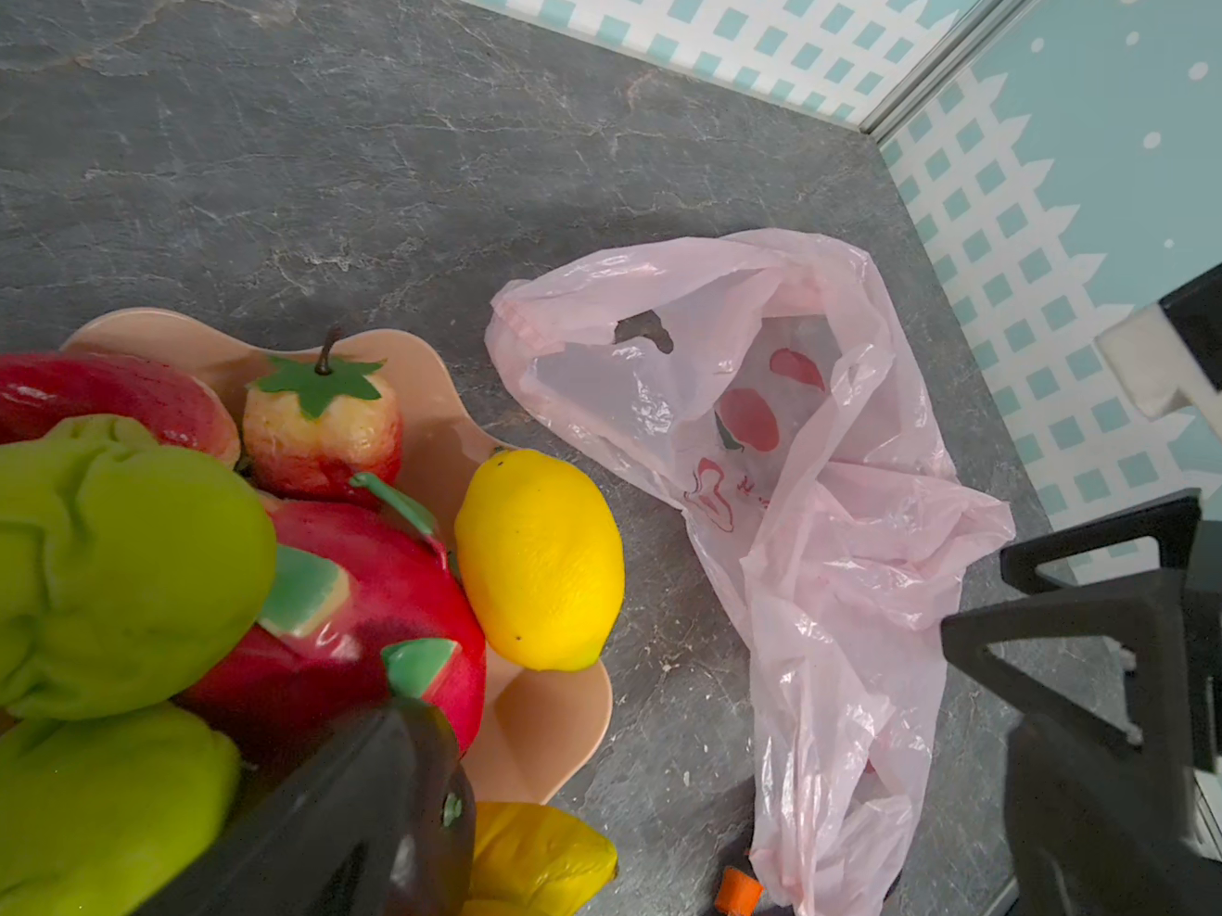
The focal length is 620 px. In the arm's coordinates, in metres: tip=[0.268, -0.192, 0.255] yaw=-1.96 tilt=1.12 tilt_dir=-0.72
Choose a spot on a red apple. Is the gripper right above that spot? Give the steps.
Red apple: pixel (321, 411)
Where the gripper would land: (461, 784)
Error right in the picture ~ -0.064 m
Error up in the picture ~ 0.116 m
Picture right, in the arm's axes = (cos(yaw), sin(yaw)) = (cos(-1.96), sin(-1.96)) = (-0.379, -0.925)
Picture up, in the arm's axes = (-sin(yaw), cos(yaw)) = (0.925, -0.379)
Move = error right * picture right + error up * picture up = -0.064 * (-0.379, -0.925) + 0.116 * (0.925, -0.379) = (0.132, 0.015) m
Goal = tip + move = (0.268, -0.192) + (0.132, 0.015) = (0.400, -0.177) m
Distance to move = sqrt(0.132**2 + 0.015**2) = 0.133 m
Lined up (within 0.02 m)? 0.133 >= 0.02, so no
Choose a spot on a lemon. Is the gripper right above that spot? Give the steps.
Lemon: pixel (537, 539)
Where the gripper would land: (461, 784)
Error right in the picture ~ 0.018 m
Error up in the picture ~ 0.077 m
Picture right, in the arm's axes = (cos(yaw), sin(yaw)) = (cos(-1.96), sin(-1.96)) = (-0.379, -0.925)
Picture up, in the arm's axes = (-sin(yaw), cos(yaw)) = (0.925, -0.379)
Move = error right * picture right + error up * picture up = 0.018 * (-0.379, -0.925) + 0.077 * (0.925, -0.379) = (0.064, -0.046) m
Goal = tip + move = (0.268, -0.192) + (0.064, -0.046) = (0.332, -0.238) m
Distance to move = sqrt(0.064**2 + (-0.046)**2) = 0.079 m
Lined up (within 0.02 m)? 0.079 >= 0.02, so no
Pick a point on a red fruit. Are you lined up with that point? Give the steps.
Red fruit: pixel (6, 403)
Where the gripper would land: (461, 784)
Error right in the picture ~ -0.140 m
Error up in the picture ~ 0.089 m
Picture right, in the arm's axes = (cos(yaw), sin(yaw)) = (cos(-1.96), sin(-1.96)) = (-0.379, -0.925)
Picture up, in the arm's axes = (-sin(yaw), cos(yaw)) = (0.925, -0.379)
Move = error right * picture right + error up * picture up = -0.140 * (-0.379, -0.925) + 0.089 * (0.925, -0.379) = (0.135, 0.096) m
Goal = tip + move = (0.268, -0.192) + (0.135, 0.096) = (0.403, -0.096) m
Distance to move = sqrt(0.135**2 + 0.096**2) = 0.166 m
Lined up (within 0.02 m)? 0.166 >= 0.02, so no
